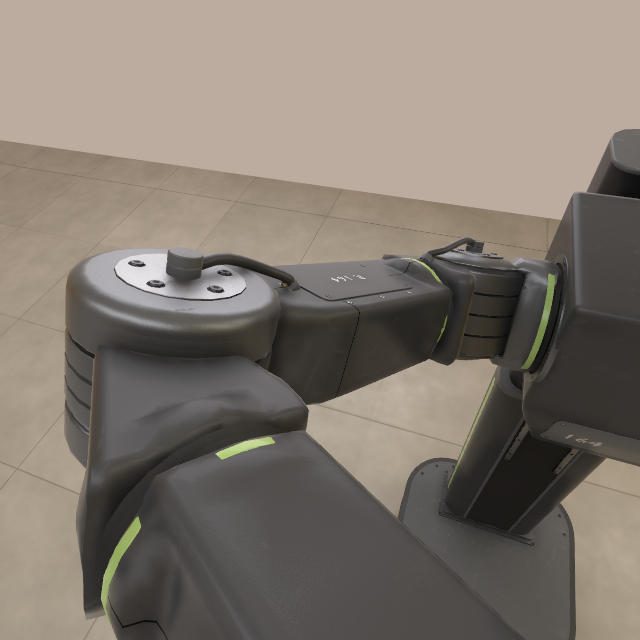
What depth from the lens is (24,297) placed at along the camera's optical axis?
224.4 centimetres

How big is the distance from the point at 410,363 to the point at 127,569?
0.857 feet

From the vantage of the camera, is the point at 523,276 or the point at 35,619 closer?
the point at 523,276

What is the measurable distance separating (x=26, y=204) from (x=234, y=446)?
3413 millimetres

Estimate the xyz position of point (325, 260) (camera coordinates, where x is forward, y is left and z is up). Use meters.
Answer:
(2.290, -0.029, 0.314)

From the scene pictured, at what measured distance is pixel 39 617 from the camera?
4.266 ft

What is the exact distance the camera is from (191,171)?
299.0cm

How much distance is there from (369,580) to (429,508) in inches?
48.74

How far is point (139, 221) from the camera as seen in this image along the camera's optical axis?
263.3 cm

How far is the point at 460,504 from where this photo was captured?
1.114m

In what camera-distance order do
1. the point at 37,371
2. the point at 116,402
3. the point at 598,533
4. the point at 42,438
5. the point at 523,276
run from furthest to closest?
the point at 37,371
the point at 42,438
the point at 598,533
the point at 523,276
the point at 116,402

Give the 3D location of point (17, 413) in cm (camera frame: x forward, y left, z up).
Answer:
(178.0, 124.3, -38.4)

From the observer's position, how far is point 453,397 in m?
1.705

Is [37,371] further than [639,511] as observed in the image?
Yes

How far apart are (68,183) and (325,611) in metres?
3.524

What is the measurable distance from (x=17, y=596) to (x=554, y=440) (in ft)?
5.387

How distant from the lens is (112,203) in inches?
109.60

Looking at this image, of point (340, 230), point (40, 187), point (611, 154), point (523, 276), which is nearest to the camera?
point (523, 276)

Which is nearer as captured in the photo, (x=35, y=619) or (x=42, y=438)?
(x=35, y=619)

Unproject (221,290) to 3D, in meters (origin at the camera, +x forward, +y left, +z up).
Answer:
(0.187, 0.043, 0.013)

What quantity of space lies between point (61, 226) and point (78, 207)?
20.0 cm

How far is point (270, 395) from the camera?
15.2cm

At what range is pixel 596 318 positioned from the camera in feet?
1.057
